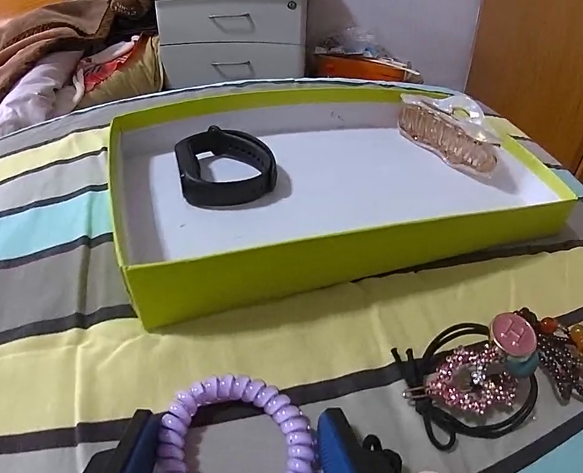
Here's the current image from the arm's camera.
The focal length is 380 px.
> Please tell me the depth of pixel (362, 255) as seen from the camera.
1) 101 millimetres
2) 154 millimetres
2)
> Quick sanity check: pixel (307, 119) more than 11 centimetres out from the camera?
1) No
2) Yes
2)
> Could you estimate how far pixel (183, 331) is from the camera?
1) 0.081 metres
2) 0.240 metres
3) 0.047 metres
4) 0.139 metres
4)
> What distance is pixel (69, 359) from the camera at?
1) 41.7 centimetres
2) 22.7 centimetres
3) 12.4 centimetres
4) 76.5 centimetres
3)
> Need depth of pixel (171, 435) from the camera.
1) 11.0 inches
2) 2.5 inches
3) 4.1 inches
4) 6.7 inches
3)
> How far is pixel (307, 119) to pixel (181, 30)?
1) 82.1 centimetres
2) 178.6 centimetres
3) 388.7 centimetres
1)
